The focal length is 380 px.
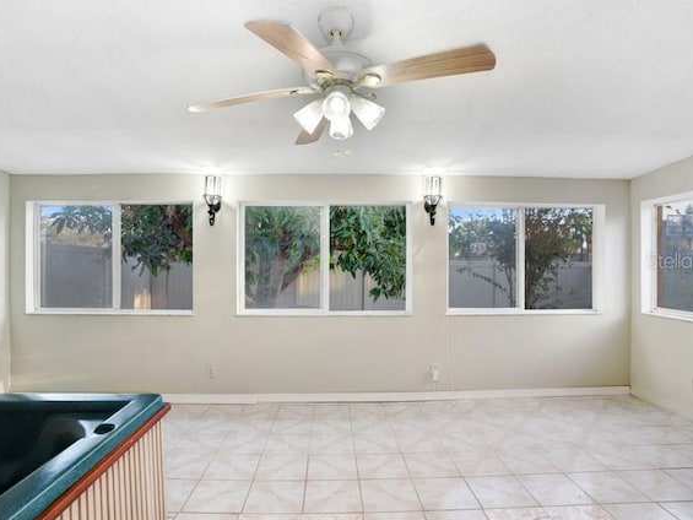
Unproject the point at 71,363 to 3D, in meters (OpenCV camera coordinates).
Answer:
(-2.65, 1.00, 3.67)

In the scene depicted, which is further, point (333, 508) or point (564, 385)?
point (564, 385)

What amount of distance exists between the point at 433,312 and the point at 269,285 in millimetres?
1675

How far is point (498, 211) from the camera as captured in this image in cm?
397

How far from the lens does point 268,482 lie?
235 centimetres

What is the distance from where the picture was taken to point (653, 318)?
3.62 metres

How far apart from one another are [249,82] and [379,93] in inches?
27.6

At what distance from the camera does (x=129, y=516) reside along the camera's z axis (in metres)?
1.50

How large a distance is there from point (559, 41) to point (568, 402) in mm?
3302

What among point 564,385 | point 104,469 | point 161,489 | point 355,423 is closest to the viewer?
point 104,469

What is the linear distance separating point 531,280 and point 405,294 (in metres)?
1.34

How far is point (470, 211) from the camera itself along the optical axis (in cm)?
396

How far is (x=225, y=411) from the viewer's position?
11.4 feet

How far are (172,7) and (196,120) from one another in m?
1.10

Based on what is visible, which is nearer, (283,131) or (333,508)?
(333,508)

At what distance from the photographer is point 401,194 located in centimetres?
377

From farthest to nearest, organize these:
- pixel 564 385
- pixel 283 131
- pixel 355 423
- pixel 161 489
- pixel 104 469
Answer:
pixel 564 385 → pixel 355 423 → pixel 283 131 → pixel 161 489 → pixel 104 469

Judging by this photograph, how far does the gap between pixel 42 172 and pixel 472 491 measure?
449 centimetres

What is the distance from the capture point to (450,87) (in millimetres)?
2058

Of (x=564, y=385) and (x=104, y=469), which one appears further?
(x=564, y=385)

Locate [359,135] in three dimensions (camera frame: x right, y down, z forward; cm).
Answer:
(10, -90, 274)

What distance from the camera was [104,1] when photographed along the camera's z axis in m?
1.41

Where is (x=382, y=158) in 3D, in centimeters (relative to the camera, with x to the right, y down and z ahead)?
(31, -88, 328)
